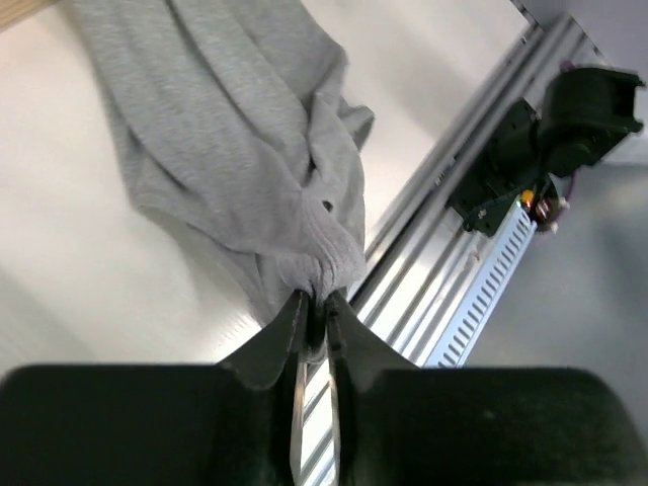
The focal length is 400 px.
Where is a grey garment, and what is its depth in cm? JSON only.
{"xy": [239, 139], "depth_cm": 35.8}
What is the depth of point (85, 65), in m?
0.332
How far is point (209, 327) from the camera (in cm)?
33.1
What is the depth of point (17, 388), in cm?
3.3
